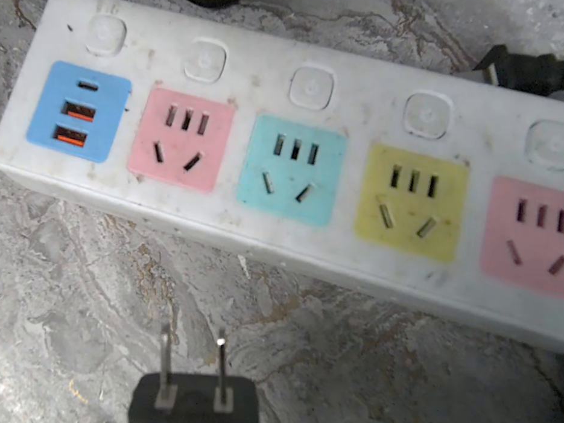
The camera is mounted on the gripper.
Input: Depth reading at point (x=185, y=149) (meters)? Leave out the unit.
Output: 0.148
Input: How far back from the lens is point (x=181, y=76) (meters)? Leave out the unit.
Output: 0.155
Input: How far are point (x=181, y=76) and the white power strip at (x=475, y=139) from each other (meters)? Leave out the unit.
Output: 0.110
Input: At what distance from the camera does the white power strip at (x=475, y=139) appear (meters)? Leave out the unit.
Output: 0.165
Input: Depth reading at point (x=257, y=233) (meters)? Leave out the unit.
Output: 0.144
